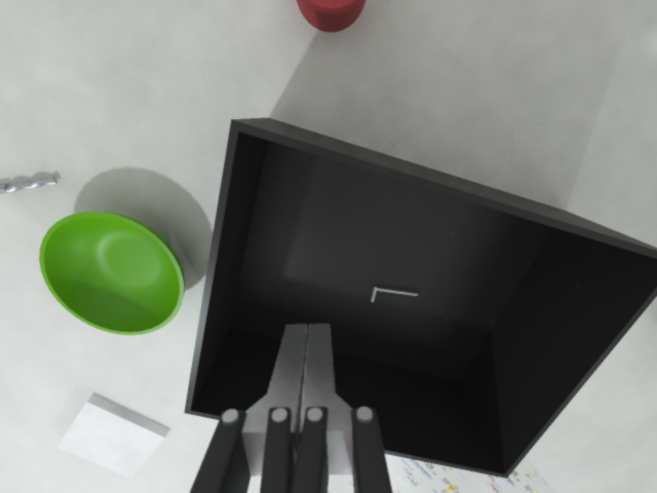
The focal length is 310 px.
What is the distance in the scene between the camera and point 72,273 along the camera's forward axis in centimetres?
22.6

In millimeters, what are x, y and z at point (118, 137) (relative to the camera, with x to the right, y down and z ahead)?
(-138, -72, 205)

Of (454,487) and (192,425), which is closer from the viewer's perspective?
(192,425)

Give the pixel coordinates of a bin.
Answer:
[434, 348]

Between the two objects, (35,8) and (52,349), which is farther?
(52,349)

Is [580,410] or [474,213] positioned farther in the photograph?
[580,410]

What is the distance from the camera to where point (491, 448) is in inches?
8.90

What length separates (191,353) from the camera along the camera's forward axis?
0.903 feet

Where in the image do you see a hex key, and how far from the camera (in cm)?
(390,291), 24.3 cm

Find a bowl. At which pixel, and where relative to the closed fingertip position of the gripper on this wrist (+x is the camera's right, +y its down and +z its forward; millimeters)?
[112, 272], offset (-157, -24, 95)

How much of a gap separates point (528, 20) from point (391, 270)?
17.3cm

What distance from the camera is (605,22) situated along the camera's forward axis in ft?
0.590

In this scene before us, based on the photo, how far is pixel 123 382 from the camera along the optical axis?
289mm

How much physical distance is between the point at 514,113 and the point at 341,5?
12.9 cm

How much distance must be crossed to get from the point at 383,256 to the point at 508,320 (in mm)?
112

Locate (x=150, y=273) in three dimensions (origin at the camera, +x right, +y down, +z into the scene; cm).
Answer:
(-13.7, 2.1, 24.0)

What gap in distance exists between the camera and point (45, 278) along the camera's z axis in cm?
21.3

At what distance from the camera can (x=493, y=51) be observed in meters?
0.186

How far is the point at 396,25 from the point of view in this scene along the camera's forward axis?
0.593ft

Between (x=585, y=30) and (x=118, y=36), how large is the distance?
273mm
